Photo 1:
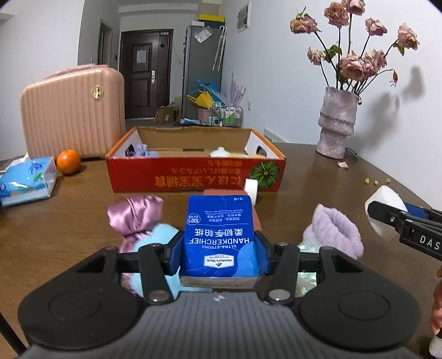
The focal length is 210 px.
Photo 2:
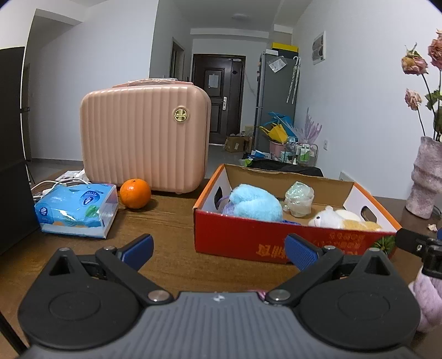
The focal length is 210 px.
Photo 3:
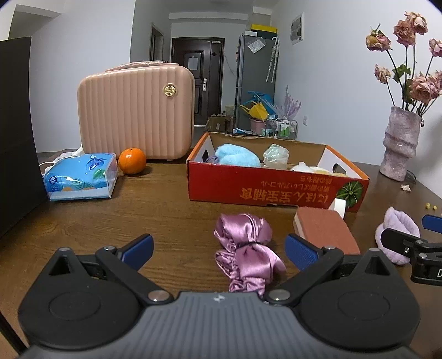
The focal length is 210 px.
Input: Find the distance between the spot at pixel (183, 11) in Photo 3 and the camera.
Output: Approx. 122.6 inches
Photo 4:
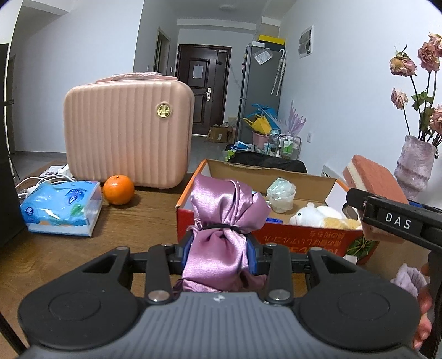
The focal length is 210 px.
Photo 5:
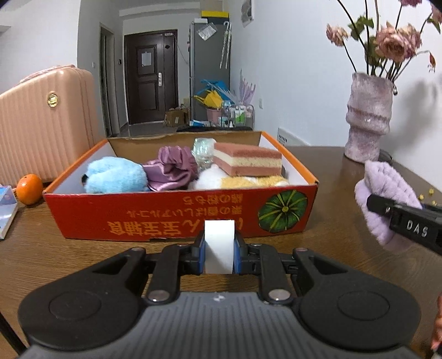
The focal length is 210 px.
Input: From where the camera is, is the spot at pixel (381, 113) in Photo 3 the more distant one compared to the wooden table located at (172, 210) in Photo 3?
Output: Yep
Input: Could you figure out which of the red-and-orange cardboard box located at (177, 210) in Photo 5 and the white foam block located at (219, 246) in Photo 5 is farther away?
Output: The red-and-orange cardboard box
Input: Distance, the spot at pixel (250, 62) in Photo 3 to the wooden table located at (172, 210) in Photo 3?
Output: Approx. 114.4 inches
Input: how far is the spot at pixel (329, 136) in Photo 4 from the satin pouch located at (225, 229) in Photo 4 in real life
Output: Approx. 61.1 inches
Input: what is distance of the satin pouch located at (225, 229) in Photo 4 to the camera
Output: Approx. 5.1 inches
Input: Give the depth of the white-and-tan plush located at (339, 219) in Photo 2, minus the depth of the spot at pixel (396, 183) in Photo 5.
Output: 5.1 inches
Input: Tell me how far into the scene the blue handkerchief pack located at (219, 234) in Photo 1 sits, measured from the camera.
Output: Approx. 5.5 inches
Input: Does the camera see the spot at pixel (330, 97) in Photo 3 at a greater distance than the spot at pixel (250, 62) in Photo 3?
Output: Nope
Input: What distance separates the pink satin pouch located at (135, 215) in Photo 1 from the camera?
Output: Approx. 8.5 inches
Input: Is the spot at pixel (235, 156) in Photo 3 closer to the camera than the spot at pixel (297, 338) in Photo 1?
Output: Nope
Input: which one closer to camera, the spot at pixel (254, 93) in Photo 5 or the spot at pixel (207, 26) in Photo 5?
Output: The spot at pixel (254, 93) in Photo 5
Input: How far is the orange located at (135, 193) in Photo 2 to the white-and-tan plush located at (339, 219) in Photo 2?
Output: Approx. 14.1 inches
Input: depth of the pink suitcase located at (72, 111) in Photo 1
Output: Approx. 15.1 inches
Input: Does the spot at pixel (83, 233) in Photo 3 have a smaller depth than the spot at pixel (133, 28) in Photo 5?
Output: Yep
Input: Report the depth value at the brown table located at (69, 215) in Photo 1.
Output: Approx. 10.8 inches
